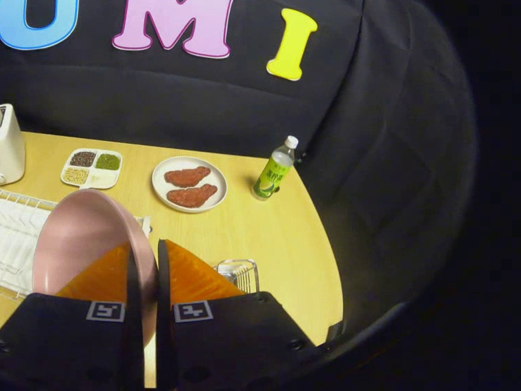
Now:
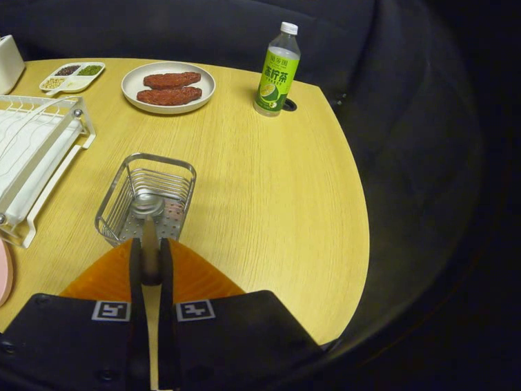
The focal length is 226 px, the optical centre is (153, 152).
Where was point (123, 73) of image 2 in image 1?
[146, 168]
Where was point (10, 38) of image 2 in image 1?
[11, 108]
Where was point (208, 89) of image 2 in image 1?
[221, 185]
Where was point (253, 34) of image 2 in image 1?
[243, 121]
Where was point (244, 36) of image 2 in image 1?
[235, 123]
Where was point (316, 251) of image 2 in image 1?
[308, 286]
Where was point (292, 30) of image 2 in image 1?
[293, 143]
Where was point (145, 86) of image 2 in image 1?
[168, 184]
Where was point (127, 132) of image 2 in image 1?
[170, 231]
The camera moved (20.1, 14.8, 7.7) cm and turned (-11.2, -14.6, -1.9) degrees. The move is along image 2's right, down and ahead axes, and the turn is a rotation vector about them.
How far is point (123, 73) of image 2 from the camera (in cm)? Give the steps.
In image 1: (146, 168)
Lens distortion: too large to triangulate
Estimated depth ≈ 54.1 cm
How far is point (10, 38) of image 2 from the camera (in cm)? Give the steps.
In image 1: (11, 108)
Lens distortion: too large to triangulate
Estimated depth ≈ 51.7 cm
